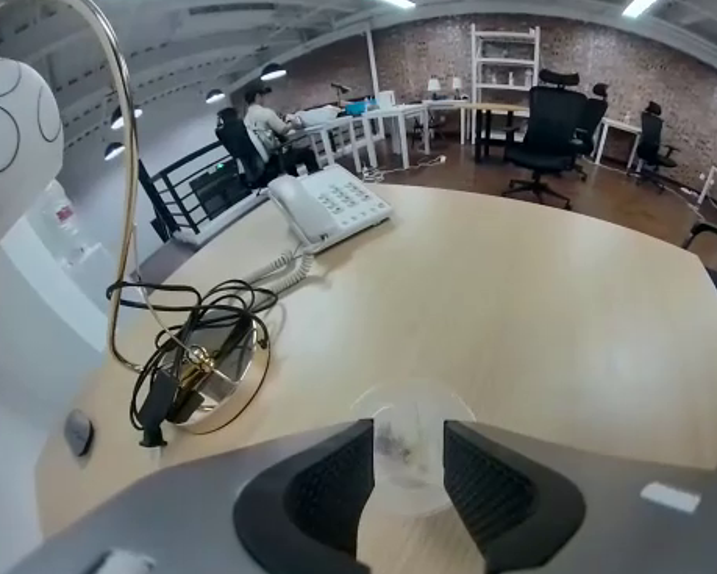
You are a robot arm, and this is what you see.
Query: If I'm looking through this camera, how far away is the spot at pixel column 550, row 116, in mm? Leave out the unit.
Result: 1384
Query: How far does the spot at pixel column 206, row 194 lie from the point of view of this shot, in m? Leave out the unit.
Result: 2.749
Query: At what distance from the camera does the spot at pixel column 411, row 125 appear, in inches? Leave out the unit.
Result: 150.0
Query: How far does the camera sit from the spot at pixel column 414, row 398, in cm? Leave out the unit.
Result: 17.8
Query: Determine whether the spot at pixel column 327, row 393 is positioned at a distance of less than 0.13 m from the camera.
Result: Nope
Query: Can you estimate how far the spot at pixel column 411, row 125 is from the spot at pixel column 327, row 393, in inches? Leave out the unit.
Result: 188.6
